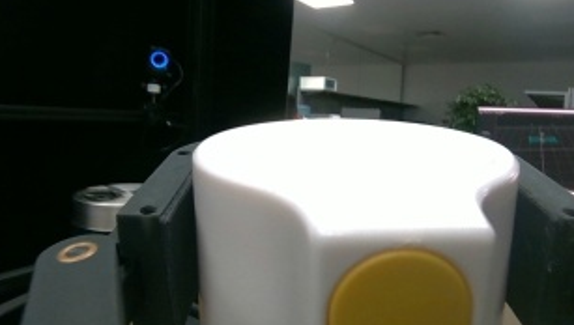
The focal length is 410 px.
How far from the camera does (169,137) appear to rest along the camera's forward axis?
53.37 inches

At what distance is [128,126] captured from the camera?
1.300m

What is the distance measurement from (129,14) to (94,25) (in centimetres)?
11.4

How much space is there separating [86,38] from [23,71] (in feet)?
0.620

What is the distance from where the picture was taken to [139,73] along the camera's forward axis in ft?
4.169

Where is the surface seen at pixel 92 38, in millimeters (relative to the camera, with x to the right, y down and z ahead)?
(-545, -350, 1140)

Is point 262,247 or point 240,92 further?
point 240,92

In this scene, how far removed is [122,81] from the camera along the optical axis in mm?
1236

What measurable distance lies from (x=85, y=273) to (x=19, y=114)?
3.752ft

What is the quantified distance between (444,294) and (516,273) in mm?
38

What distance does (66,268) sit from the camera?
71 mm

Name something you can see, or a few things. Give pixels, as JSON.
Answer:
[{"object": "lid", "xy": [344, 176]}]

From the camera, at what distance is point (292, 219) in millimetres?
61

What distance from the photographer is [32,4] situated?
100.8cm

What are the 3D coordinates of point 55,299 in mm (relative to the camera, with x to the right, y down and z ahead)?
(-35, 21, 64)

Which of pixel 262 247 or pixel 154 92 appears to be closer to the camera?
pixel 262 247

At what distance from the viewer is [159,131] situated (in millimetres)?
1339
